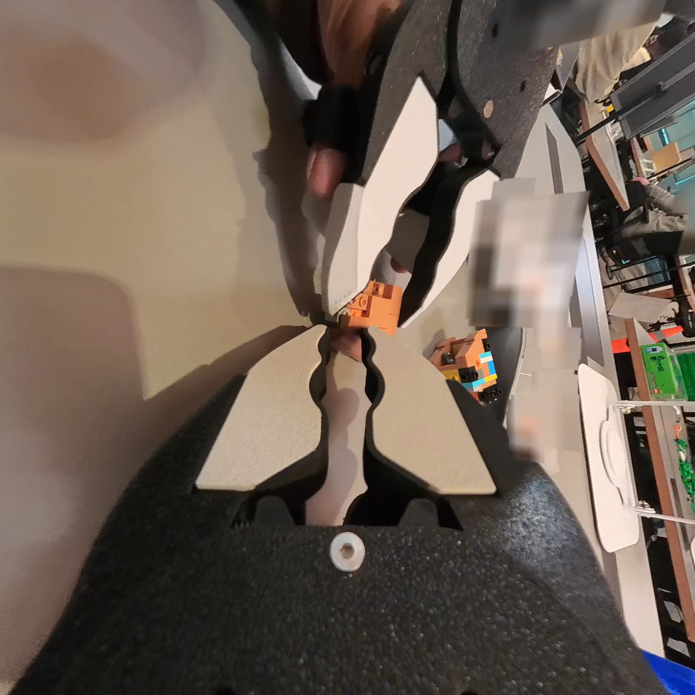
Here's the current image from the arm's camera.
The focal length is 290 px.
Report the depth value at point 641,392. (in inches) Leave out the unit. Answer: 49.4
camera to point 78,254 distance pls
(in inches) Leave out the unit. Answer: 4.2
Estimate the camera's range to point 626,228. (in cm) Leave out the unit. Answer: 293.5
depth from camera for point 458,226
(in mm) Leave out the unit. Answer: 151
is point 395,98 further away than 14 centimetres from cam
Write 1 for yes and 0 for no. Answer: 0
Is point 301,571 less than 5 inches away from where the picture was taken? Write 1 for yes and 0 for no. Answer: 1
